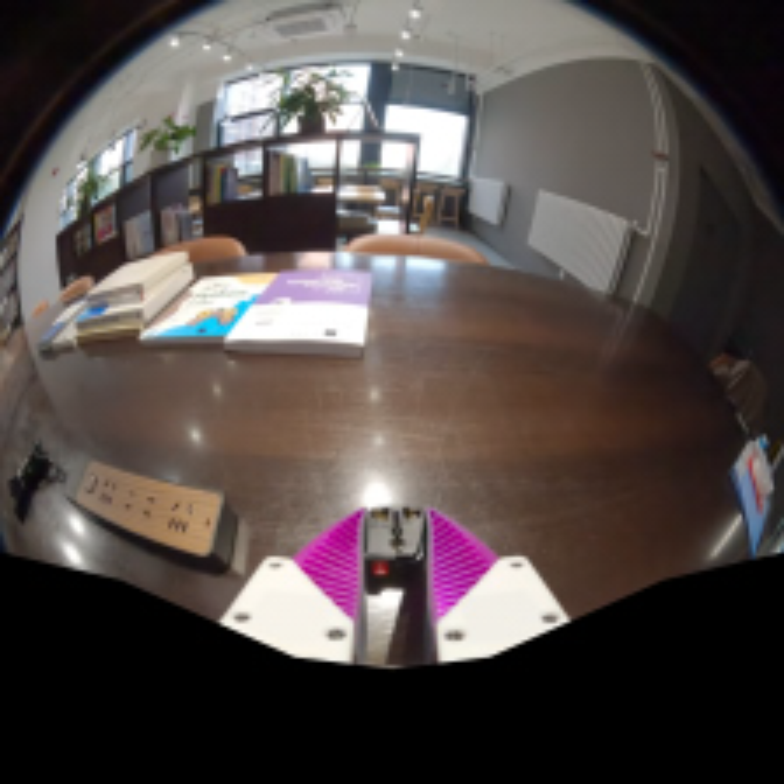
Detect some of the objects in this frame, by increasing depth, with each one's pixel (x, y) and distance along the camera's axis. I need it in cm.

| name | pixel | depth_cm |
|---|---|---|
| purple and white book | [316, 313] | 43.1 |
| brown chair | [204, 250] | 74.4 |
| brown chair | [442, 250] | 79.9 |
| white radiator | [589, 243] | 199.8 |
| white radiator | [488, 197] | 390.8 |

